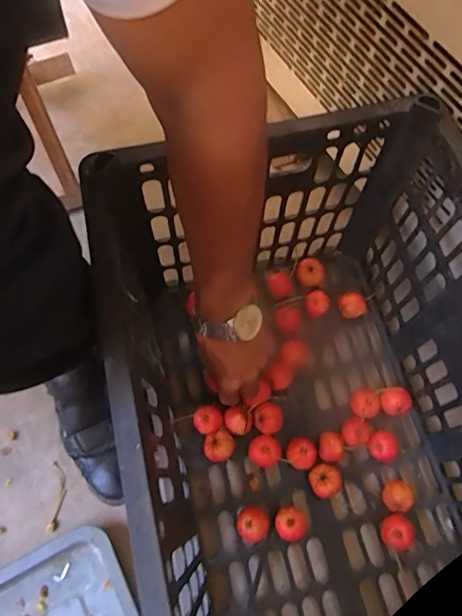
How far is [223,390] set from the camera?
48.1 centimetres

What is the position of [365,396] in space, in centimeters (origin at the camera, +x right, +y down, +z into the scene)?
(15.6, 10.2, 54.0)

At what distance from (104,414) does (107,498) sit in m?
0.094

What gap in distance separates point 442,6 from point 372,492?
0.478 m

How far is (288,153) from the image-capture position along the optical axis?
0.431 m

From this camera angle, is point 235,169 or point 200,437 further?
point 200,437

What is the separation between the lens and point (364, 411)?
53.7 cm

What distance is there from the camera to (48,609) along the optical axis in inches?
19.46

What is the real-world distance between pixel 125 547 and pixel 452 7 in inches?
23.65

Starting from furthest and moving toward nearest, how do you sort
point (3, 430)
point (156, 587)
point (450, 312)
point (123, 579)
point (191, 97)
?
point (3, 430) → point (123, 579) → point (450, 312) → point (156, 587) → point (191, 97)

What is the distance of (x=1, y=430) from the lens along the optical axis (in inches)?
22.13

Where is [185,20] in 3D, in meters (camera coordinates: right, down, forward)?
(-0.021, -0.134, 0.218)

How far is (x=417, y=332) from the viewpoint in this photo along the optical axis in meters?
0.499

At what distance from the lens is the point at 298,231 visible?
551mm

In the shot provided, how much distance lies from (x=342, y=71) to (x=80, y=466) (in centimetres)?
52.9

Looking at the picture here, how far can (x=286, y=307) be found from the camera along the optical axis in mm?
594

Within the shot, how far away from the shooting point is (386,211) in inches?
21.43

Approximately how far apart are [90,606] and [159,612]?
0.952 feet

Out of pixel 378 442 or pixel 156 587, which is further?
pixel 378 442

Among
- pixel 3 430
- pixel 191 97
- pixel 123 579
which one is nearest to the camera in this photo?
pixel 191 97

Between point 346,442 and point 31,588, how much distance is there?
1.231 ft

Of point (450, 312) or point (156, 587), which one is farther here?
point (450, 312)

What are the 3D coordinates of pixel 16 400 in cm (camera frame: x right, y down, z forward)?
(-26.2, 11.3, 57.6)
